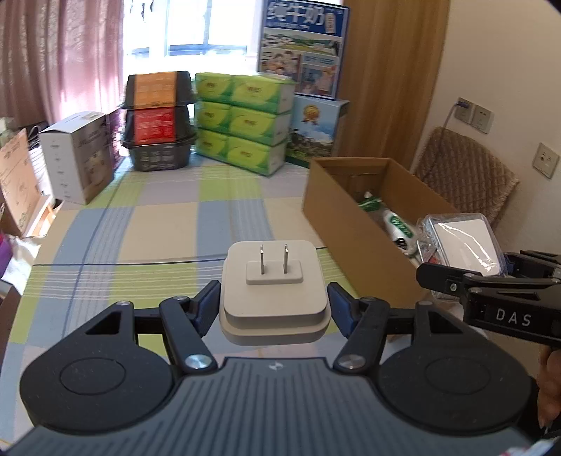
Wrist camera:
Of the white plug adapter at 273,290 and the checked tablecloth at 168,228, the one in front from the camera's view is the white plug adapter.
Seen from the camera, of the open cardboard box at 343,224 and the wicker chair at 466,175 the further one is the wicker chair.
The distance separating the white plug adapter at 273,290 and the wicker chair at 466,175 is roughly 91.1 cm.
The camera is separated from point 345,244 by 41.5 cm.
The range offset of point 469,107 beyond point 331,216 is 24.5 cm.
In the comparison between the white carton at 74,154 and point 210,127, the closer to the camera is the white carton at 74,154.
